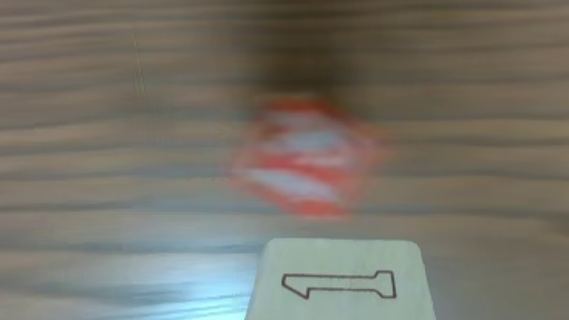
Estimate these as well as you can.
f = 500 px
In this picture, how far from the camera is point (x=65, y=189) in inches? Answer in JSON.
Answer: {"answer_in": 7.3}
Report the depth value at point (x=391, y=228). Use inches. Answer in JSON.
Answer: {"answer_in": 7.2}
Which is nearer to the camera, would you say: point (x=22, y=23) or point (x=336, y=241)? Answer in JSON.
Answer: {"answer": "point (x=336, y=241)"}
